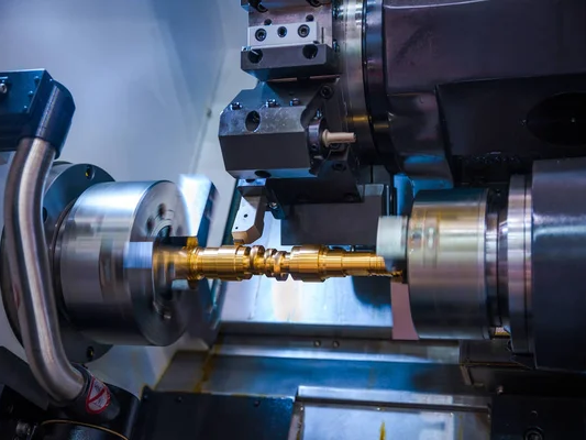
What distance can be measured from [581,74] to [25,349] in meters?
0.75

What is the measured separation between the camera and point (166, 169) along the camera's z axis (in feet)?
4.59

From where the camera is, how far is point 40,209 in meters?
0.85

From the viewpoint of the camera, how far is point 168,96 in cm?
145

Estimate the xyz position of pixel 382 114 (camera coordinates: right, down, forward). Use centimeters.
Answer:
(13, -15, 103)

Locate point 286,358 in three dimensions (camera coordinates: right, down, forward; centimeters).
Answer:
(-1, 25, 124)

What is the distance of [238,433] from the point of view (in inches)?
43.9

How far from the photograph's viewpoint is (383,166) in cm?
124

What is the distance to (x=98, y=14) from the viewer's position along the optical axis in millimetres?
1237

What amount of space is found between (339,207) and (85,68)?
49 cm

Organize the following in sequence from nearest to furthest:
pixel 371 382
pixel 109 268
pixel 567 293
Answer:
1. pixel 567 293
2. pixel 109 268
3. pixel 371 382

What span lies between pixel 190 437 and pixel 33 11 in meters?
0.72

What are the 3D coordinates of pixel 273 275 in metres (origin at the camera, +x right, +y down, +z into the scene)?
(-0.03, 0.08, 0.99)

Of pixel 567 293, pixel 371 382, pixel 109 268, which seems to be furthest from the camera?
pixel 371 382

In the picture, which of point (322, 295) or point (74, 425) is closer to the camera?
point (74, 425)

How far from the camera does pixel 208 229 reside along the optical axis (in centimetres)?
125

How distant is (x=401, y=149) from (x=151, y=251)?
393 millimetres

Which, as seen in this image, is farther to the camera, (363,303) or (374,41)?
(363,303)

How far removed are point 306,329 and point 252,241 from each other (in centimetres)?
26

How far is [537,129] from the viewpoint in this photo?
965mm

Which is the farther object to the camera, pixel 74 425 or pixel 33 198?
pixel 74 425

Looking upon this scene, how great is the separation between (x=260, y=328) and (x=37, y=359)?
1.75 feet

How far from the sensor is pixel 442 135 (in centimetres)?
99
